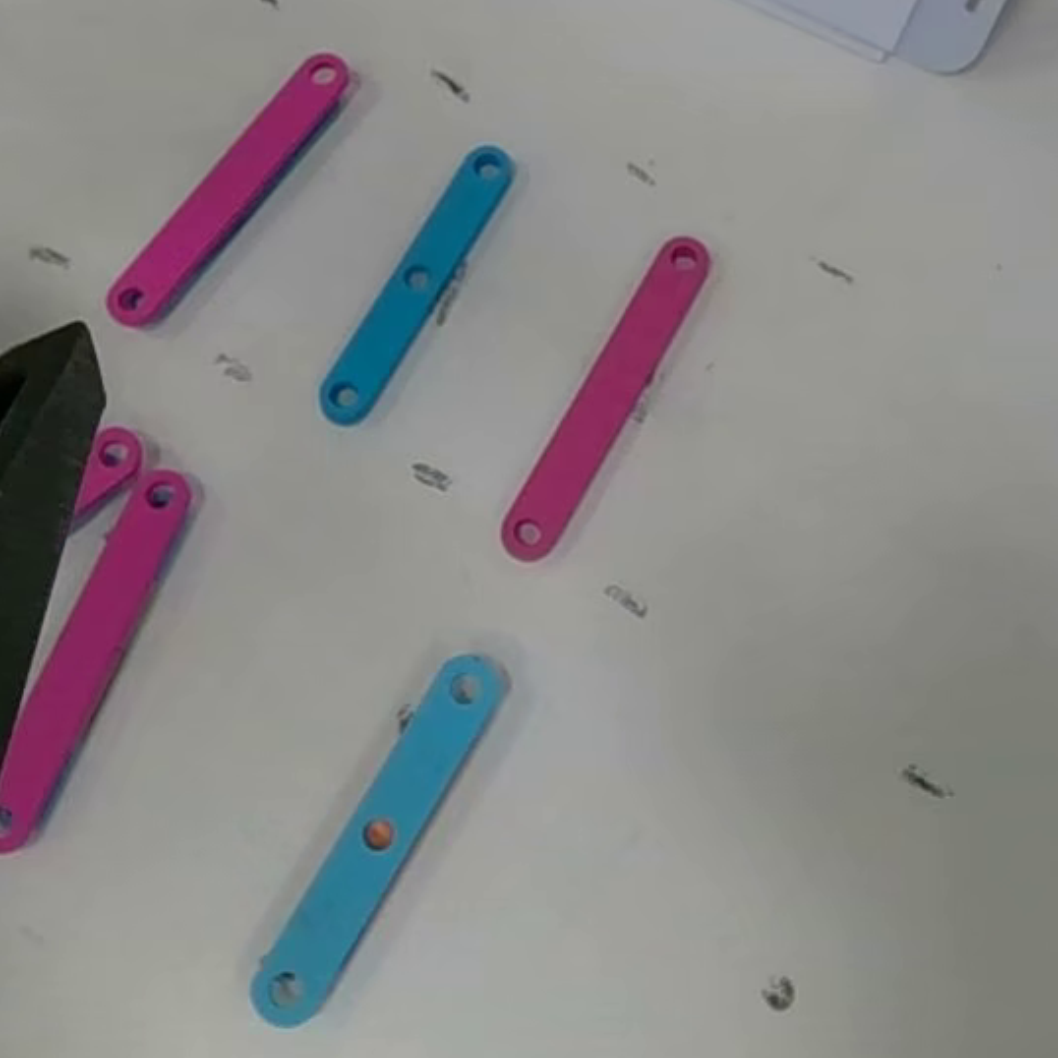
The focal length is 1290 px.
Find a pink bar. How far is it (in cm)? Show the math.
Location: (646, 333)
Edge pixels: (515, 558), (697, 240)
Size in pixels = sqrt((697 - 515)^2 + (558 - 240)^2) = 366 px
Physical size: about 13.1 cm
Depth = focal length * physical size / size in pixels = 1290 * 13.1 / 366 = 46.2 cm
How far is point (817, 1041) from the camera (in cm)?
36.0
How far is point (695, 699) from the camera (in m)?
0.398
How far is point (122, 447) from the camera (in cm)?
43.8
